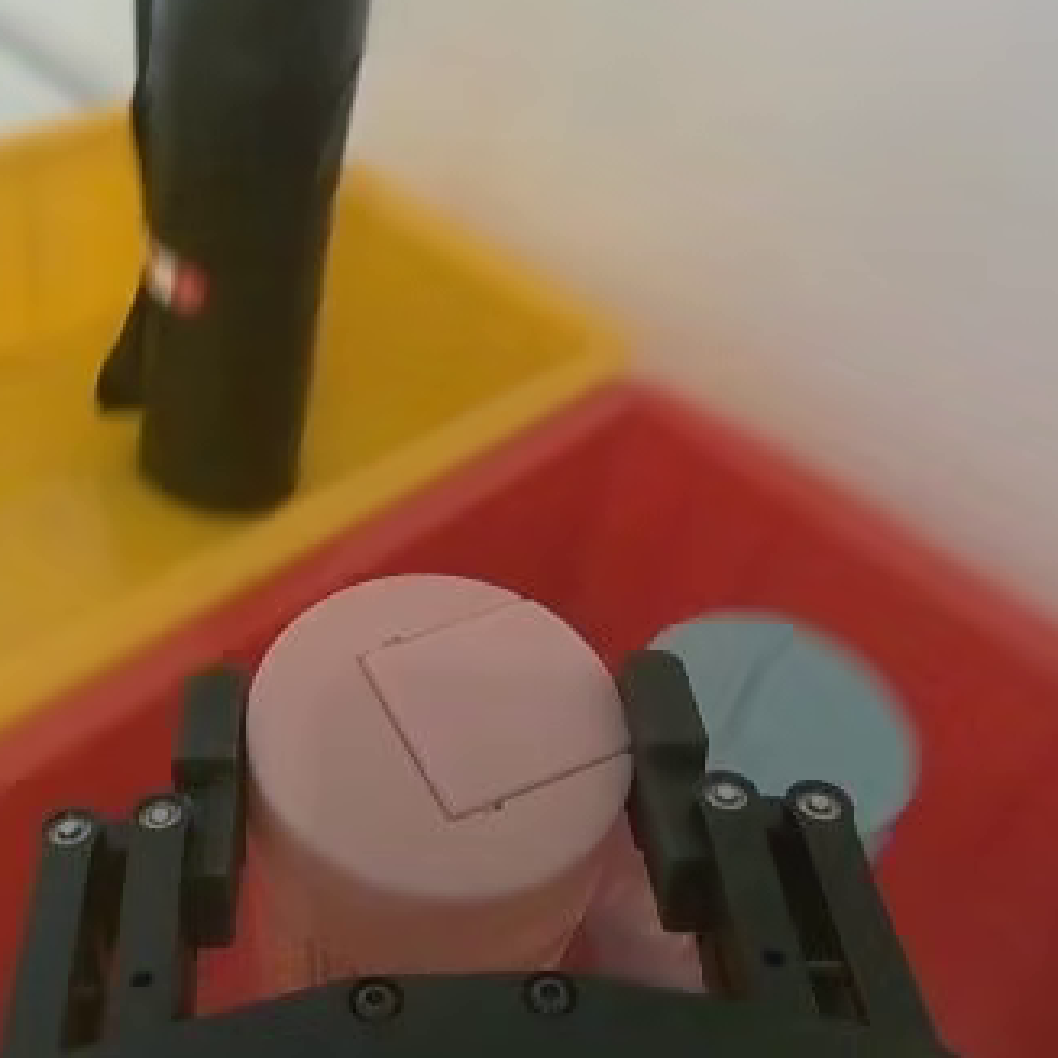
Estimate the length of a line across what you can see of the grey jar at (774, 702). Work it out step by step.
Actual size ~ 4.4 cm
Edge pixels: (657, 643), (917, 776)
Size in pixels = sqrt((917 - 657)**2 + (776 - 643)**2) = 292 px
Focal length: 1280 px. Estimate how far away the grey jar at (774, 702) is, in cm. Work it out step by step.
Depth = focal length * actual size / size in pixels = 1280 * 4.4 / 292 = 19.3 cm
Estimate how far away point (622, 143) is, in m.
0.34
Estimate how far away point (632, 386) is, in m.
0.29
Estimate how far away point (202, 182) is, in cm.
26.1
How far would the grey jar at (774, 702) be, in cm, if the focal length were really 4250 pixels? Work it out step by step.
Depth = focal length * actual size / size in pixels = 4250 * 4.4 / 292 = 64.0 cm
